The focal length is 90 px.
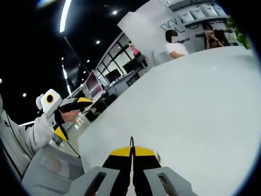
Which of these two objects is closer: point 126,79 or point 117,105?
point 117,105

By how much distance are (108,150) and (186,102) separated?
0.280 metres

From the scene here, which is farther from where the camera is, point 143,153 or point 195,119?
point 195,119

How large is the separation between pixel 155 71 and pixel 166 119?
70.8 cm

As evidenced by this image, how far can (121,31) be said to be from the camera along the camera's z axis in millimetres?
2195

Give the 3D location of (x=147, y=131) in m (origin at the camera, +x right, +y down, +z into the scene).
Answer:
(0.043, 0.074, 0.224)

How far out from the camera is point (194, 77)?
284mm

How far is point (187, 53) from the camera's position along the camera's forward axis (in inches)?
36.49

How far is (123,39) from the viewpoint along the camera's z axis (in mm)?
2603

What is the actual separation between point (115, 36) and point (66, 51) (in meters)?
2.773

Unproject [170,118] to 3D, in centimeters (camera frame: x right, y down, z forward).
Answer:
(10.2, 4.0, 20.6)

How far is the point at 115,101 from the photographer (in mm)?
687

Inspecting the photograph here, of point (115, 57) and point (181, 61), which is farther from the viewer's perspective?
point (115, 57)

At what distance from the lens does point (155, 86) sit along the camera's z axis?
0.454 meters

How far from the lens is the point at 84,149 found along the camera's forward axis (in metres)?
0.330

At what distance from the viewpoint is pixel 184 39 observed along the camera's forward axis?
130.2cm

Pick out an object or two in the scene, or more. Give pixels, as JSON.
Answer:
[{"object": "ring", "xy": [131, 141]}]

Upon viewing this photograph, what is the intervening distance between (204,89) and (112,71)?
262.7 centimetres
